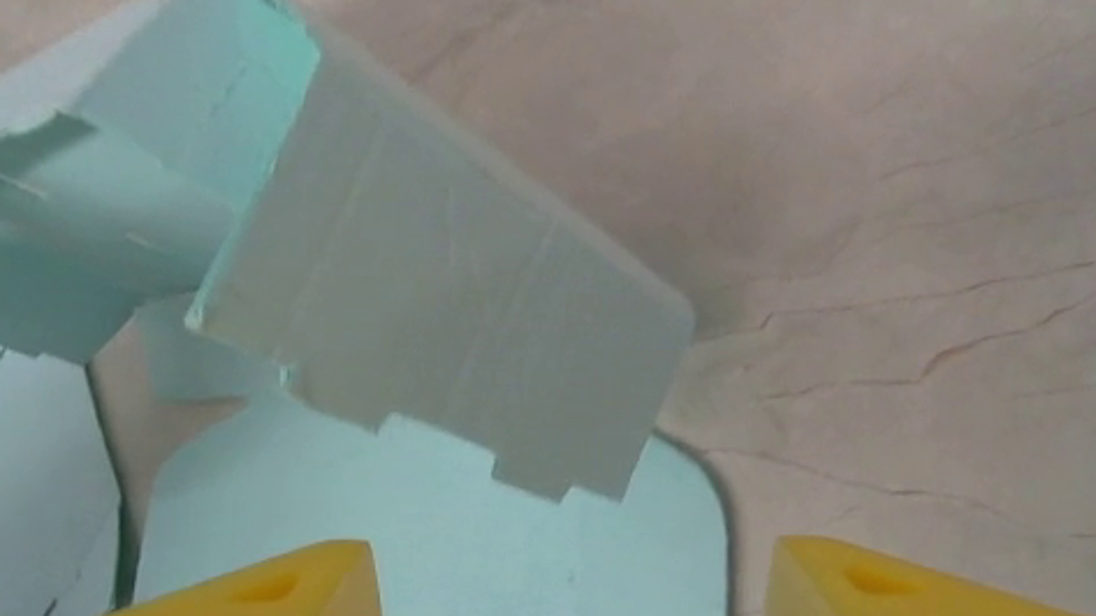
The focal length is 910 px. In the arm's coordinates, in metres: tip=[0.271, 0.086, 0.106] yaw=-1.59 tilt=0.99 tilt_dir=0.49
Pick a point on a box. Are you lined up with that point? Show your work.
Box: at (450, 286)
Spot straight below the gripper: (889, 581)
Gap right in the picture ≈ -0.034 m
Gap up in the picture ≈ 0.042 m
Picture right, in the arm's axes = (cos(yaw), sin(yaw)) = (cos(-1.59), sin(-1.59)) = (-0.019, -1.000)
Picture up, in the arm's axes = (-sin(yaw), cos(yaw)) = (1.000, -0.019)
Move = gap right × picture right + gap up × picture up = -0.034 × (-0.019, -1.000) + 0.042 × (1.000, -0.019) = (0.043, 0.033) m
New position = tip + move = (0.271, 0.086) + (0.043, 0.033) = (0.314, 0.119) m
Distance to move = √(0.043² + 0.033²) = 0.054 m
Lined up (within 0.02 m)? 0.054 ≥ 0.02, so no
